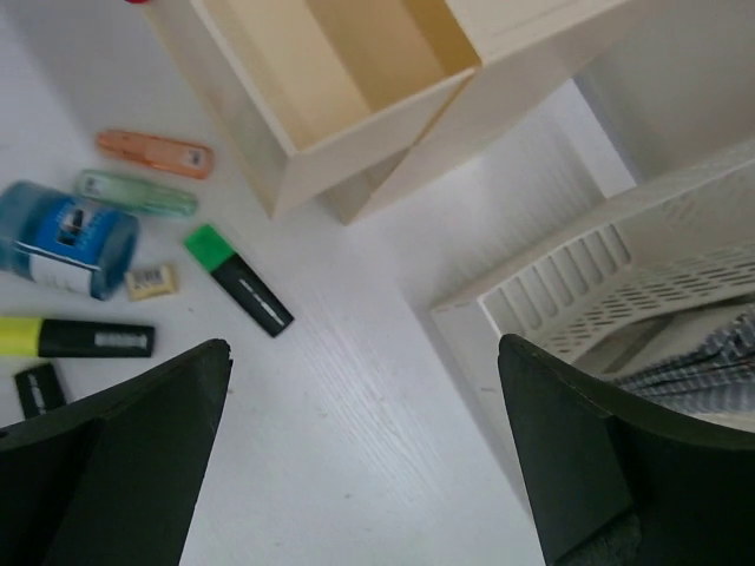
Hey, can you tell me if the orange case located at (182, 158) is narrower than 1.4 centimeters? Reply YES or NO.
NO
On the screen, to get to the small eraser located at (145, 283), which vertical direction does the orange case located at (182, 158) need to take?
Down
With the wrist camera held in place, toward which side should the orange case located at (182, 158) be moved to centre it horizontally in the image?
Right
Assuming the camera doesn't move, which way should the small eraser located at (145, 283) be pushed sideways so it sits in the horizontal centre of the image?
Right
